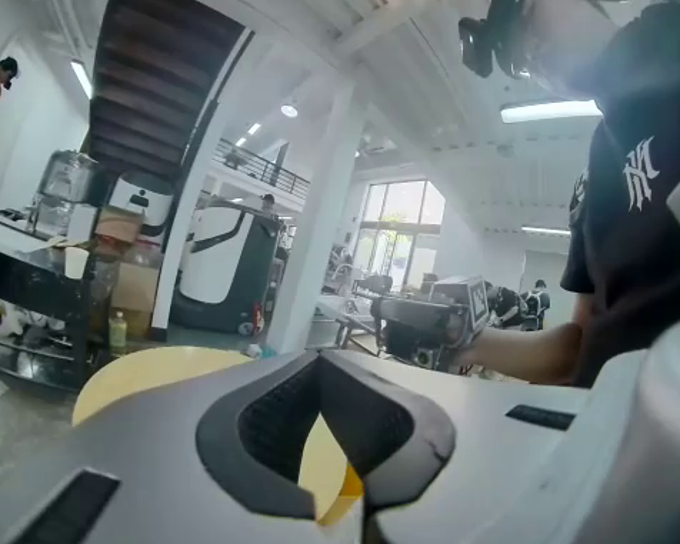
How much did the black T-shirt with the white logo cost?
The photo can't show that.
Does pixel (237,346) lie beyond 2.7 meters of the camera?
no
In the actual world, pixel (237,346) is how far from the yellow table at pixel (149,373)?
1.16 meters
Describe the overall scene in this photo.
This is a bright, white-walled indoor workspace with a high ceiling, strip lights and an upper level behind a railing. A gripper's dark jaws fill the foreground above a yellow surface, and a person in a black T-shirt stands close by on the right. Further back are a large white and dark machine, cluttered tables and other people.
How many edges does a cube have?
Twelve
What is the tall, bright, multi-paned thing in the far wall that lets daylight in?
A window
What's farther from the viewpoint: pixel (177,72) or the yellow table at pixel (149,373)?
pixel (177,72)
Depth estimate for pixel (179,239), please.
1.09 meters
